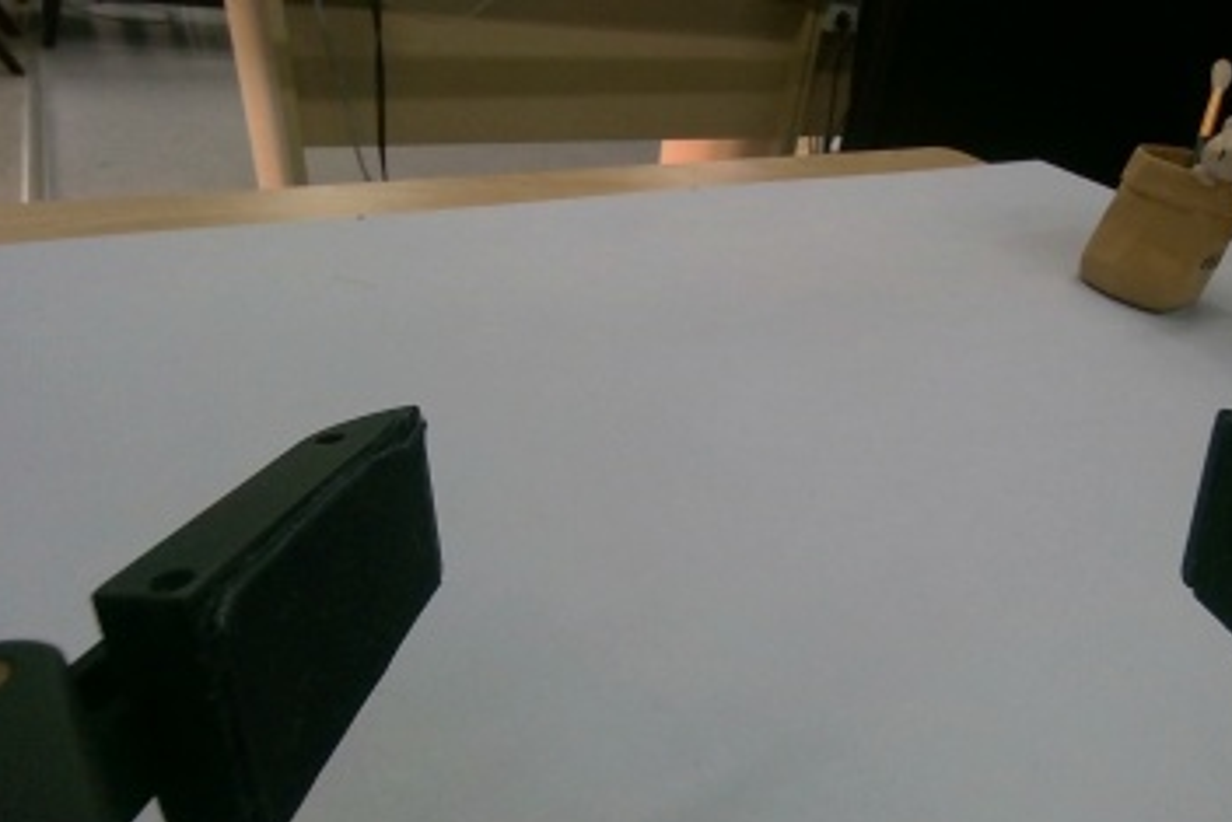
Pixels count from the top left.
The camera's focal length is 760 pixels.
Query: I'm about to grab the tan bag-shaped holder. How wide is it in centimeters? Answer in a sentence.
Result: The tan bag-shaped holder measures 6.7 centimeters across.
